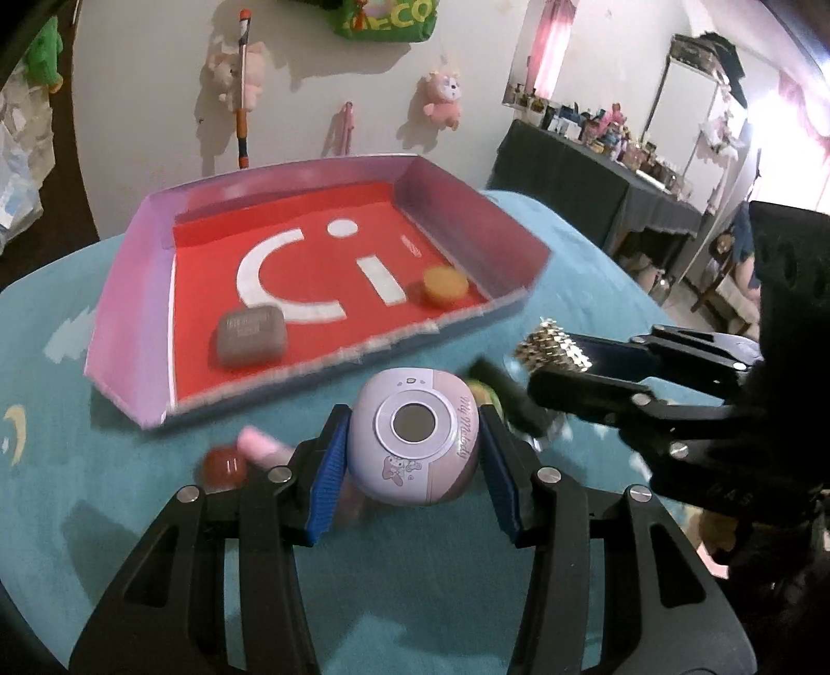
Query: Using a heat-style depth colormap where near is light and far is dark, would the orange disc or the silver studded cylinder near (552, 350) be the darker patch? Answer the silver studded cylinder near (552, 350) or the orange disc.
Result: The orange disc.
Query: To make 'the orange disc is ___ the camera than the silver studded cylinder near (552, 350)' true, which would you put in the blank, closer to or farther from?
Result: Farther from.
